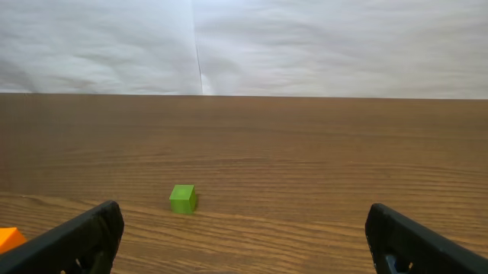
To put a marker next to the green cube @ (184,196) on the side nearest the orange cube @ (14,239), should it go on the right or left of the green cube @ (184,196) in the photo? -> Left.
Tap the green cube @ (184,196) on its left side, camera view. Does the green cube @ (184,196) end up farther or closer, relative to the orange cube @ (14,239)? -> Farther.
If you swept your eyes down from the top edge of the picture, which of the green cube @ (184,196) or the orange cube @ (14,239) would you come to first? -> The green cube.
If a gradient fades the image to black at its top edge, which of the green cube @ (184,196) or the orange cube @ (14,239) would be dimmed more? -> The green cube.
